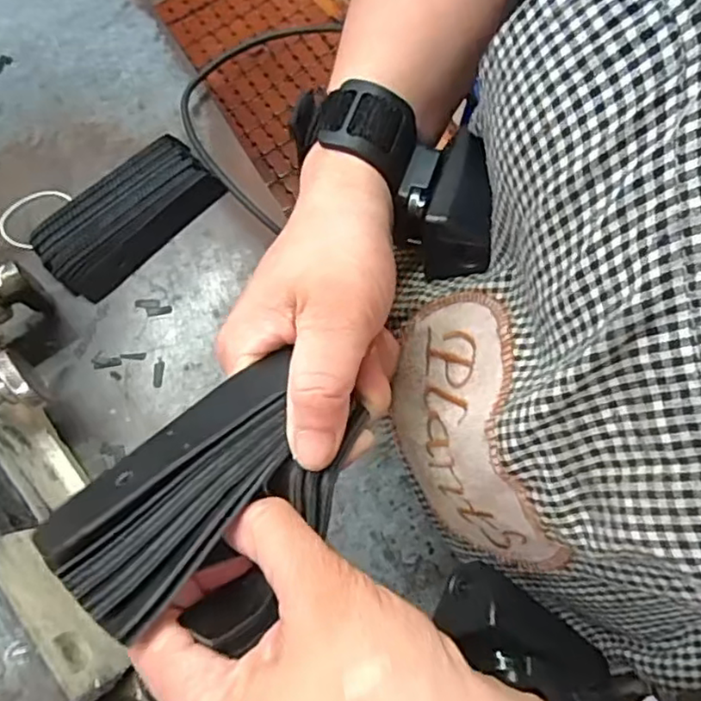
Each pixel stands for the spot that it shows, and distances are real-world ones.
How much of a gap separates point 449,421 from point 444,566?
0.162m

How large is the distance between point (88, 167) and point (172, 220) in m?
0.072

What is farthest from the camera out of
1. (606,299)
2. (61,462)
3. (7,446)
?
(61,462)

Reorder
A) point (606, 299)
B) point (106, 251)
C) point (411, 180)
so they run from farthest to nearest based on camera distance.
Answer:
point (106, 251) > point (411, 180) > point (606, 299)

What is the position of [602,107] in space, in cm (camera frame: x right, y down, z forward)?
(6.4, -6.2, 16.2)

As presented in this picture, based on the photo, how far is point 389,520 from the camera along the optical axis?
1.221ft

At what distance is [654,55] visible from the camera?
0.499 feet

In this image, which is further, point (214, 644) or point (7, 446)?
point (7, 446)

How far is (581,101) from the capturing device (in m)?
0.166

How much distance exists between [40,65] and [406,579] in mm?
410

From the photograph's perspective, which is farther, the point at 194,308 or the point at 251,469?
the point at 194,308

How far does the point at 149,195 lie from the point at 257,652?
0.298 metres

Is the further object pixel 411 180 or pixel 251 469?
pixel 411 180

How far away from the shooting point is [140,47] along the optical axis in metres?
0.447

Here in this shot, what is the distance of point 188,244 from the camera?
41.0 cm

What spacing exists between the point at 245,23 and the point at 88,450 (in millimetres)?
490

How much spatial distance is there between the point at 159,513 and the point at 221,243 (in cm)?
24.9

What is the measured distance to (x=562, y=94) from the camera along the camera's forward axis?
0.169m

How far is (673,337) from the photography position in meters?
0.157

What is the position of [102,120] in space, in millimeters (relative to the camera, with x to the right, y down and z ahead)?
(-167, -155, 431)

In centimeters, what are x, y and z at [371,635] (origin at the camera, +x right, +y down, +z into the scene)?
(0.6, 8.1, 18.3)

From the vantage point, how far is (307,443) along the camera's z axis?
0.704ft

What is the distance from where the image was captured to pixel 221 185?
1.352ft
